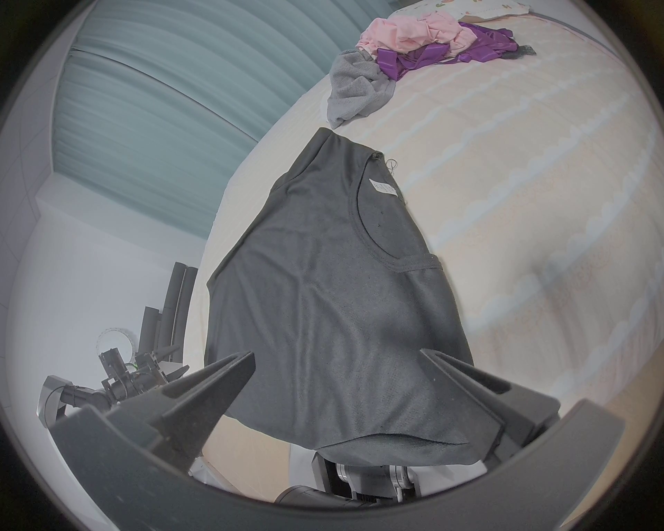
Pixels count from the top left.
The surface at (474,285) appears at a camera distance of 11.7cm.
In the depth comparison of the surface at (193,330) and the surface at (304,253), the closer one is the surface at (304,253).
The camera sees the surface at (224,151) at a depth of 130.9cm.
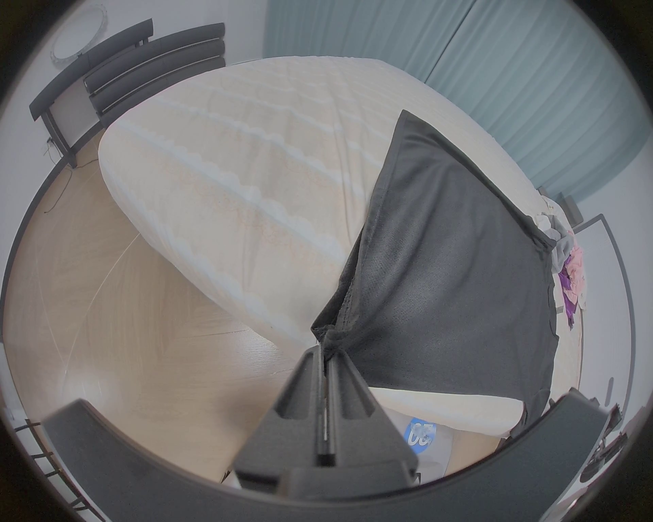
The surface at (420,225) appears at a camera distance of 17.4cm.
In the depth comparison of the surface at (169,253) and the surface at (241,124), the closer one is the surface at (169,253).
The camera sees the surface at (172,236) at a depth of 13.3cm.
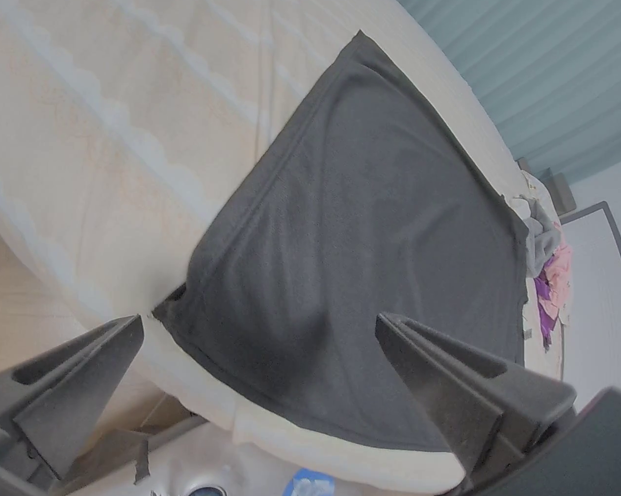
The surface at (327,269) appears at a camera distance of 16.3cm.
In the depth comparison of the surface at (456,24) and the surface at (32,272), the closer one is the surface at (32,272).
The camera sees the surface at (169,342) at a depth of 11.2cm.
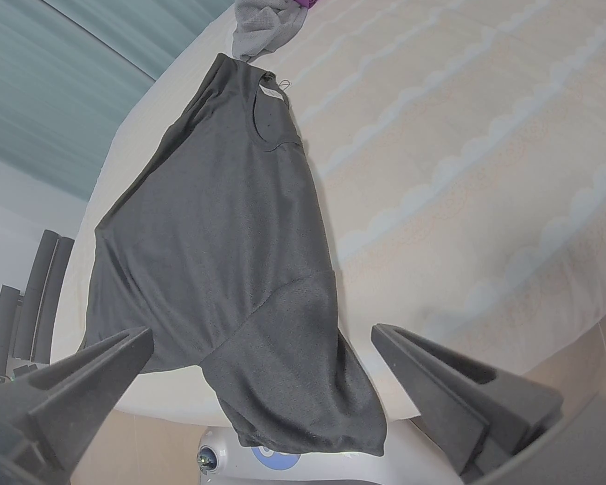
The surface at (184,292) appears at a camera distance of 24.8cm.
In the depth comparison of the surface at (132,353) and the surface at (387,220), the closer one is the surface at (132,353).
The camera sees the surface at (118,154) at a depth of 78.4cm.
